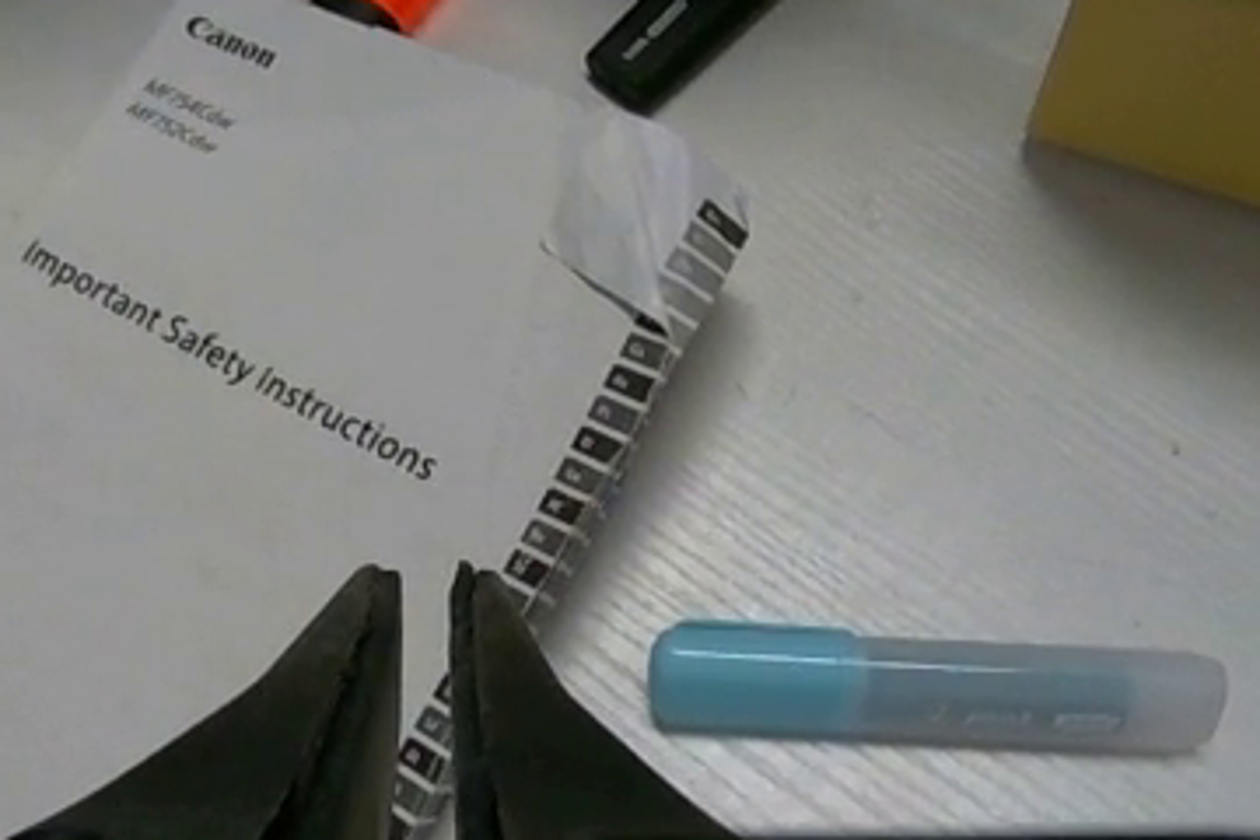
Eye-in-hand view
How wide do my fingers need to spread to hold the blue-capped marker at (719, 677) in centimetres? Round it. Answer: 2
How long is the blue-capped marker at (719, 677) in reality in centimetres? Round it. Answer: 12
Depth of the blue-capped marker at (719, 677) from the viewer in centimetres? Round it. Answer: 29
